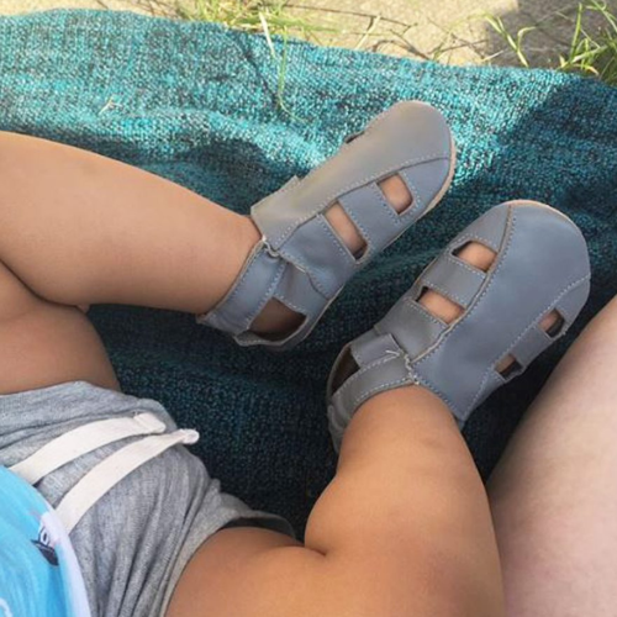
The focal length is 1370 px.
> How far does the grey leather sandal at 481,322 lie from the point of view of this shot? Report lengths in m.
0.517
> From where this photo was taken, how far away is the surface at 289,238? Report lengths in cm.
51.2
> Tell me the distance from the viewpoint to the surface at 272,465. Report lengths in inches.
21.6
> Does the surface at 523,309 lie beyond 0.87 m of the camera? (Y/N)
N
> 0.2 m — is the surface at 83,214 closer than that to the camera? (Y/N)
N
